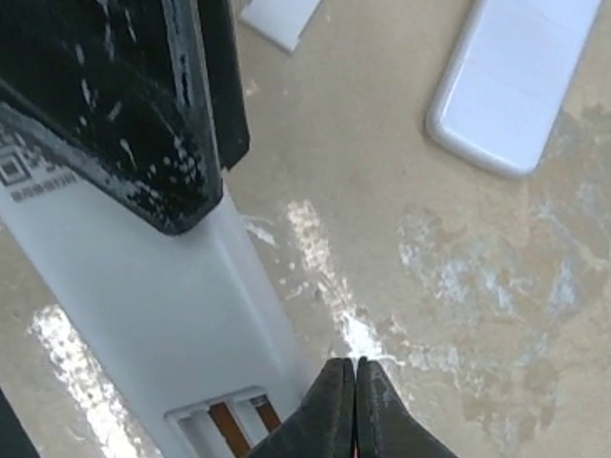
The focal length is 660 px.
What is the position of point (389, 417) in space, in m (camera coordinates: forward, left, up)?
(0.102, -0.013, -0.030)

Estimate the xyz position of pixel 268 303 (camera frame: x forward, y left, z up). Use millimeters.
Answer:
(135, 7, -15)

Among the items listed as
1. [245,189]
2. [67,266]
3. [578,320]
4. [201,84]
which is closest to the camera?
[201,84]

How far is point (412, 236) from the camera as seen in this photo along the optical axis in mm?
295

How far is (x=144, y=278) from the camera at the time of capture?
0.12 metres

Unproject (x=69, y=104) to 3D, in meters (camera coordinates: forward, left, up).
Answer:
(0.103, 0.035, 0.018)

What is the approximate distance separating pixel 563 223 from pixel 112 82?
25.6 centimetres

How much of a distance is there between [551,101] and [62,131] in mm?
239

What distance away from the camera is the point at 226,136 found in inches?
5.25

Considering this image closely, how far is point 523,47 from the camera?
0.29 metres

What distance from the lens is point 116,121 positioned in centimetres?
10.5

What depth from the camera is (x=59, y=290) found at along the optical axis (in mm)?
127

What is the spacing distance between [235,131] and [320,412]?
5.9 centimetres

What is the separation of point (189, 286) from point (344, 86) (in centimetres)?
18.7

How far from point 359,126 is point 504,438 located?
6.31 inches

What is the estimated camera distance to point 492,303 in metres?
0.30

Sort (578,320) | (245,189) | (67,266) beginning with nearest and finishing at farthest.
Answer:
(67,266)
(245,189)
(578,320)

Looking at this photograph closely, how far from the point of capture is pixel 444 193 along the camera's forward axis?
29.9 cm

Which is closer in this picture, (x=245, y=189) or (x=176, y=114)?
(x=176, y=114)

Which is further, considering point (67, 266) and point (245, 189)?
point (245, 189)

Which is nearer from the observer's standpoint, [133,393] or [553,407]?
[133,393]

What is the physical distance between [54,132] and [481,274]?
23.1cm

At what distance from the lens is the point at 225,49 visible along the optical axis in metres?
0.13
